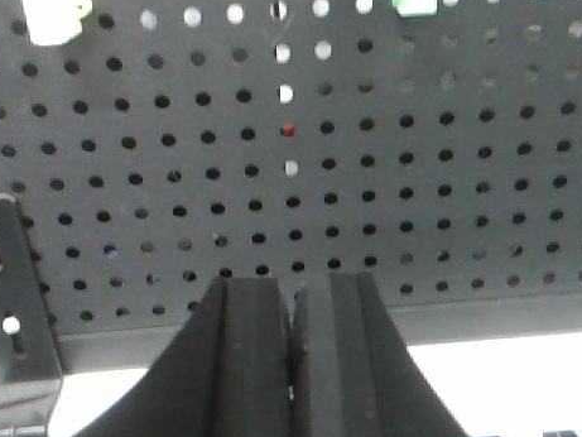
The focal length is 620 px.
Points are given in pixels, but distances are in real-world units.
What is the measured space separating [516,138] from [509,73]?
28 mm

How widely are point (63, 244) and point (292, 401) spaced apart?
0.700 ft

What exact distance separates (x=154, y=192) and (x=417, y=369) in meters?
0.195

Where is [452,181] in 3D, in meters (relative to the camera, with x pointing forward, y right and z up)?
(0.267, 0.070, 0.016)

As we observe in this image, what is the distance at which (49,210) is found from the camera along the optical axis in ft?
0.868

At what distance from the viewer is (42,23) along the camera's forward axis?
8.25 inches

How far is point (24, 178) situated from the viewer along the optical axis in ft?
0.843

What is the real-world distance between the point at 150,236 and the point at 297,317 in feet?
0.602

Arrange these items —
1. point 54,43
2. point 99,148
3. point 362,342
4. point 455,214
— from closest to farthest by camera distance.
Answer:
point 362,342 → point 54,43 → point 99,148 → point 455,214

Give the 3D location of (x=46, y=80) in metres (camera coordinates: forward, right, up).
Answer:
(0.238, -0.095, 0.054)

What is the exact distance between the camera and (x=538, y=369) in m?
0.299

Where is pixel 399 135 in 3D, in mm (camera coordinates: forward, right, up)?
(257, 45, 35)

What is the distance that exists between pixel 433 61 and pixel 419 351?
0.464 ft

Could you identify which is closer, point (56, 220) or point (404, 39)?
point (404, 39)

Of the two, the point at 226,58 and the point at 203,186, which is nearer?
the point at 226,58

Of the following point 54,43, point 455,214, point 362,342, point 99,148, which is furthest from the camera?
point 455,214

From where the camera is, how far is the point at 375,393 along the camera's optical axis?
0.080 meters

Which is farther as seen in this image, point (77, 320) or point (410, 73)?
point (77, 320)

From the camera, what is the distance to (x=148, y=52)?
23.5cm

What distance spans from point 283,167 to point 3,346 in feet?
0.507

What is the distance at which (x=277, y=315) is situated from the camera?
0.099m

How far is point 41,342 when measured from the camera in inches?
11.55

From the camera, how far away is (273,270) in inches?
11.19
